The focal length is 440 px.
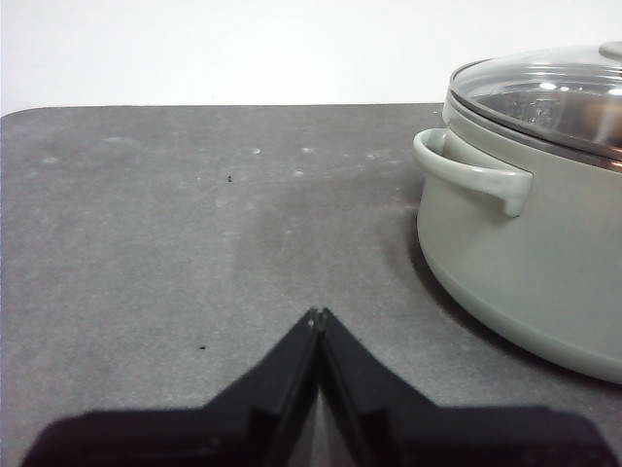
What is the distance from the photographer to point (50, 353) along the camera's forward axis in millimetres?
269

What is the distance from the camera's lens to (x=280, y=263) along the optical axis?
35.2 cm

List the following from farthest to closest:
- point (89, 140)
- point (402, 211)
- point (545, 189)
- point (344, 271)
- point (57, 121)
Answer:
1. point (57, 121)
2. point (89, 140)
3. point (402, 211)
4. point (344, 271)
5. point (545, 189)

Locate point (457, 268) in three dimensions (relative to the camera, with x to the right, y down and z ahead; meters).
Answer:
(0.086, 0.021, 0.274)

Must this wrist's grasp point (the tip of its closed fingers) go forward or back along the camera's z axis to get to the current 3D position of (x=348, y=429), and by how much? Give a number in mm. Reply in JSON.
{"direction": "back", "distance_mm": 42}

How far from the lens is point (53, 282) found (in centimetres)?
32.6

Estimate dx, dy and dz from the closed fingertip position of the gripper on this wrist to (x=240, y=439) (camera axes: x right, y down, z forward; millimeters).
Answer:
(-10, -5, -71)

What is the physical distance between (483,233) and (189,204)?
0.936 feet

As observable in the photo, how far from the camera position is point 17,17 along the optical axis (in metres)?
0.636

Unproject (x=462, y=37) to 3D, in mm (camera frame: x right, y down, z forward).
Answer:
(228, -312, 703)

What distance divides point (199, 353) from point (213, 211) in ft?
0.581

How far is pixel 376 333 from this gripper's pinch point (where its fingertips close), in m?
0.174

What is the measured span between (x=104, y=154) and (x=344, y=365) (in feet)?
1.735

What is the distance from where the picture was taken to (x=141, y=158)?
52.5 centimetres

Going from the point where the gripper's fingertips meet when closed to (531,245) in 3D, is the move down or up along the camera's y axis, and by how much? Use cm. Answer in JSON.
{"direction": "up", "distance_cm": 2.4}

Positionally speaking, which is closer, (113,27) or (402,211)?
(402,211)

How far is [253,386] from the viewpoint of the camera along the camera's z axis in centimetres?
8.6

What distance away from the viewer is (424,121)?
0.662 meters

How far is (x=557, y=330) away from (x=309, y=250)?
0.631ft

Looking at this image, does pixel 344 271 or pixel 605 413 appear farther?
pixel 344 271

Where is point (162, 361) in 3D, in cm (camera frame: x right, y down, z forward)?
(-9.3, 7.6, 26.6)

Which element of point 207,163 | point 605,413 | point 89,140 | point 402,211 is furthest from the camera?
point 89,140

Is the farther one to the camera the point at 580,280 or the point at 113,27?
the point at 113,27

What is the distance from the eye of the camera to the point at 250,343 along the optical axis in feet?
0.915

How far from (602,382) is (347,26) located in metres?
0.598

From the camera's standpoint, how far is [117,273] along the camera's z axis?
335 mm

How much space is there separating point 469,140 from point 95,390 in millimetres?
251
